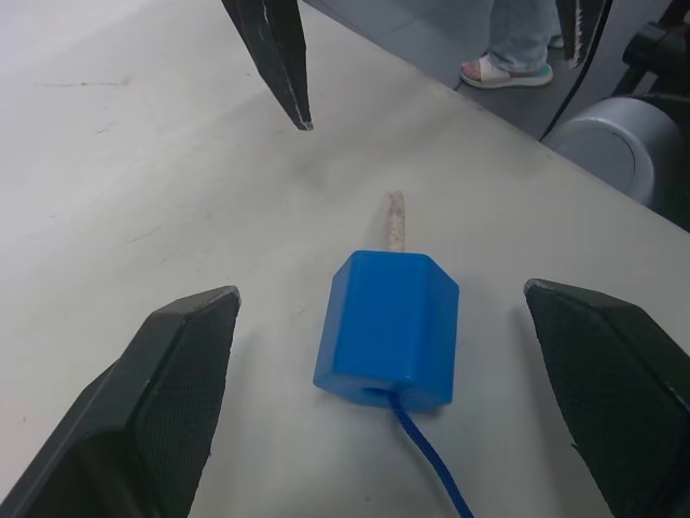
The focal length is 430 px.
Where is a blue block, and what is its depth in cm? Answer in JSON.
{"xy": [389, 329], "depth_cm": 8.7}
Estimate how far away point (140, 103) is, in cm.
19.6
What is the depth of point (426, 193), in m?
0.136
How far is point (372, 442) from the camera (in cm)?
9.9
